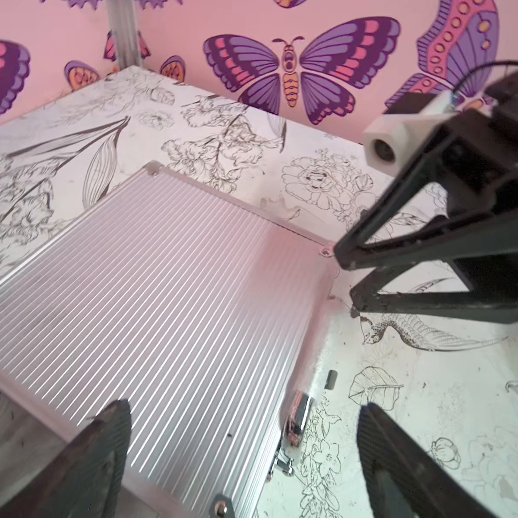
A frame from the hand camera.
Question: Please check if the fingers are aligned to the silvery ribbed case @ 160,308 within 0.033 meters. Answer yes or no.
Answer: No.

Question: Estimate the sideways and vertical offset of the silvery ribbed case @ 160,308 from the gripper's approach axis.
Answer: 0.057 meters left; 0.030 meters down.

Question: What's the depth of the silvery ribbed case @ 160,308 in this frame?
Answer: Approx. 0.194 meters.

